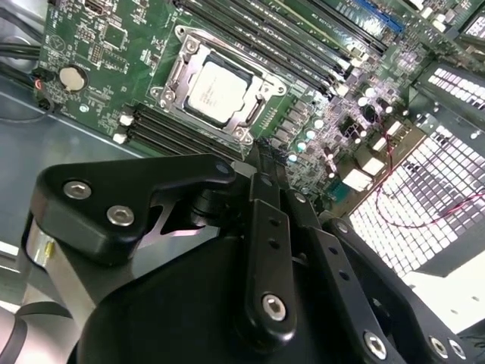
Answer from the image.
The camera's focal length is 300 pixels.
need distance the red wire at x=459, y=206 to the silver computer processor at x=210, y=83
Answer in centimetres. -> About 20.2 cm.
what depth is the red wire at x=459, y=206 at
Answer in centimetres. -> About 19.3 cm.
